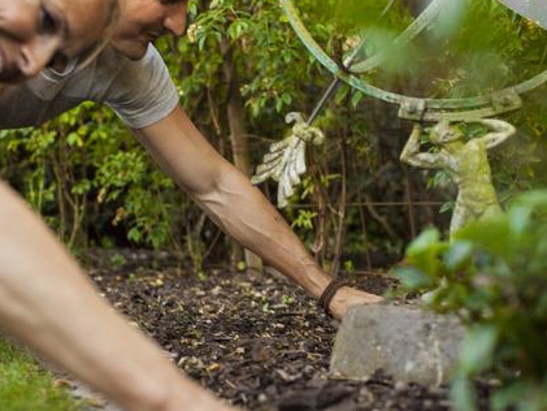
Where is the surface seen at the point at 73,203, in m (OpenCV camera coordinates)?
(-1.20, -0.01, 6.09)

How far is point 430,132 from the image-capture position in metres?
2.80

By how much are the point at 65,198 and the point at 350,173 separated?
70.1 inches

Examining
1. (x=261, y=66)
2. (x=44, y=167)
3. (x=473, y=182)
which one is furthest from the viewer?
(x=44, y=167)

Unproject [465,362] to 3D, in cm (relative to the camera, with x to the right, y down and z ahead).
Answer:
(32, 26, 170)

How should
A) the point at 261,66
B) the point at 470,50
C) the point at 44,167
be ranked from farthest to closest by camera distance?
the point at 44,167
the point at 261,66
the point at 470,50

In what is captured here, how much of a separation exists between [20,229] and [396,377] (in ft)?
4.06

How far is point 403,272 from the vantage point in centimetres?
211

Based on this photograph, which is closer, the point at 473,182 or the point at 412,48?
the point at 473,182

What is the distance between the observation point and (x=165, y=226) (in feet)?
18.5

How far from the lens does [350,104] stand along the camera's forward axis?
4.94 meters

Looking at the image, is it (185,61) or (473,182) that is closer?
(473,182)

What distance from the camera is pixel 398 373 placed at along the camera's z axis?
2.57m

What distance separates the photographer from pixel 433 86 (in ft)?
14.1

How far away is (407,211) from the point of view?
5.66 metres

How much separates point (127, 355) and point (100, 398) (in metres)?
1.17

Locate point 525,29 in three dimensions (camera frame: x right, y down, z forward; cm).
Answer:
(92, -64, 377)

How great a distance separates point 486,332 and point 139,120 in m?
2.28

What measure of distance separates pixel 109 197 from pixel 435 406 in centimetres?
357

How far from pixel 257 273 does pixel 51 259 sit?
3.72 meters

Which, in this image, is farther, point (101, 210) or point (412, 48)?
point (101, 210)

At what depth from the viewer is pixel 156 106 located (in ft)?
12.3

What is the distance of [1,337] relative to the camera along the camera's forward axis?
12.6ft
